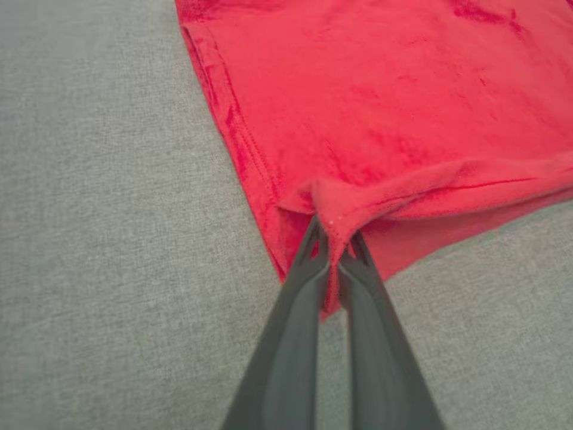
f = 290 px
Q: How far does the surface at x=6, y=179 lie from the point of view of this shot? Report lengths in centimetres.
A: 17.1
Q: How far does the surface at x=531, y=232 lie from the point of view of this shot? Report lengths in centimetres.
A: 15.7
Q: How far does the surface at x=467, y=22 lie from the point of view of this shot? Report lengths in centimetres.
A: 23.6
